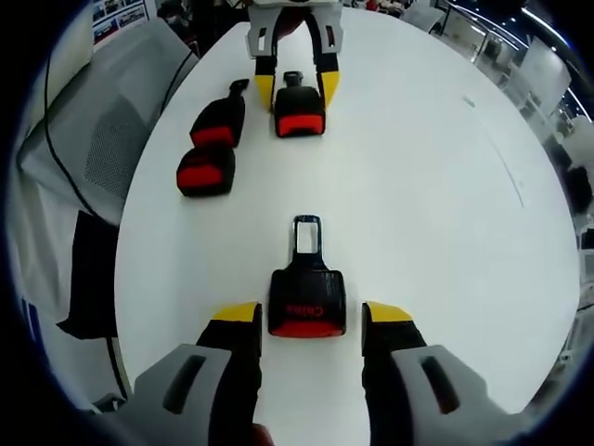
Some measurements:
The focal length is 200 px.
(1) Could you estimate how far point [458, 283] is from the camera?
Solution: About 14.2 cm from the camera.
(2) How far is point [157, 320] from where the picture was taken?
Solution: Point [157, 320] sits about 12.6 cm away.
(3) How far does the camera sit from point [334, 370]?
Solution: 11.9 cm, roughly.
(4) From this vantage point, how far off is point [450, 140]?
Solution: About 22.4 cm from the camera.
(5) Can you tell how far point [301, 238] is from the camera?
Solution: I'd estimate 15.0 cm.
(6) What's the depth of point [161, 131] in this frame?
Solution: It's 21.7 cm away.
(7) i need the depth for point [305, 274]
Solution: Around 12.2 cm.
